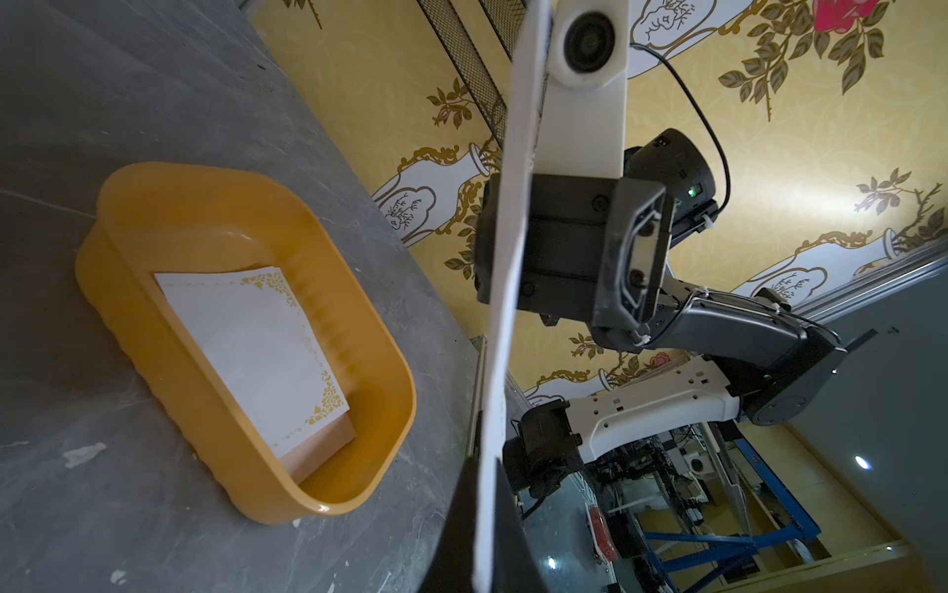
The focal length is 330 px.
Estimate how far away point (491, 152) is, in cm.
62.8
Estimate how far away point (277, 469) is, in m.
0.18
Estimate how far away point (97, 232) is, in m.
0.17
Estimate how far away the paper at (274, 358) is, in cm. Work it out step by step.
Physical size ≈ 14.4 cm
Endpoints: (215, 273), (322, 428)
Size in the image = √((322 - 215)² + (428 - 273)²) = 188 px
Distance from the camera = focal length × physical size / size in the image = 330 × 14.4 / 188 = 25.3 cm
